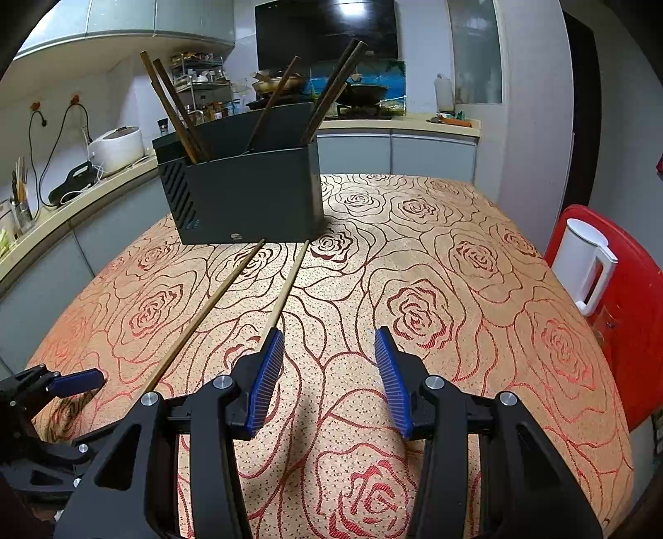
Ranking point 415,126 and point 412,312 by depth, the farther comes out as point 415,126.
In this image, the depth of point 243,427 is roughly 6.2 centimeters.
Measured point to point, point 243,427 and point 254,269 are 21.8 centimeters apart.
